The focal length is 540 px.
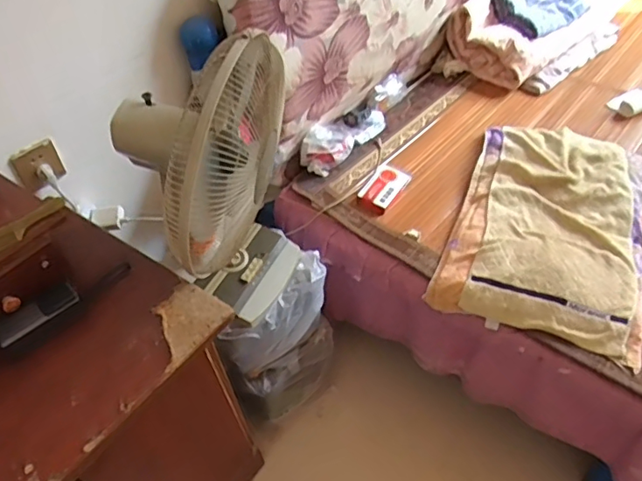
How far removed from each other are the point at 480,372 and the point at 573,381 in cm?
21.4

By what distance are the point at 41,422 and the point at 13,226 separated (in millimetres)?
302

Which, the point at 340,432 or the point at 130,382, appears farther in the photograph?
the point at 340,432

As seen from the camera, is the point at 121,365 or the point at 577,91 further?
the point at 577,91

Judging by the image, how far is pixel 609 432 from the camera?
1.05 meters

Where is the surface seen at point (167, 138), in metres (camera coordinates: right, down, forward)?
(-0.268, -0.178, 0.935)

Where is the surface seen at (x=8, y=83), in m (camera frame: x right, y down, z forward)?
(-0.605, -0.304, 1.036)

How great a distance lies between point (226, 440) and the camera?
3.774 ft

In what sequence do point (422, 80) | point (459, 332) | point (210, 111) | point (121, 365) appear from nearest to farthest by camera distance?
point (210, 111), point (121, 365), point (459, 332), point (422, 80)

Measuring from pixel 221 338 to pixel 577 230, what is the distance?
815 millimetres

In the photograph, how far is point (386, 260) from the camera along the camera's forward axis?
1.25 metres

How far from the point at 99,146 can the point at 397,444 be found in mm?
1095

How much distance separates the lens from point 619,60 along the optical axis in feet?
5.14

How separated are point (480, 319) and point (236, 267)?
1.742 ft

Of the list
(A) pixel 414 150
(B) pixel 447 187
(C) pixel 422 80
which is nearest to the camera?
(B) pixel 447 187

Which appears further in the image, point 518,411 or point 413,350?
point 413,350

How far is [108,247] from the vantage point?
0.96 meters

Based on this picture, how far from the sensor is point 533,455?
1335 mm

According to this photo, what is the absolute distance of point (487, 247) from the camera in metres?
1.18

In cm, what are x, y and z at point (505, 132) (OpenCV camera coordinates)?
(49.8, -29.1, 144.0)

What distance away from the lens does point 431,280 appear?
47.01 inches

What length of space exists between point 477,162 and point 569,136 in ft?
0.76

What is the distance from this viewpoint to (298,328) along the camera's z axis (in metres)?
1.20
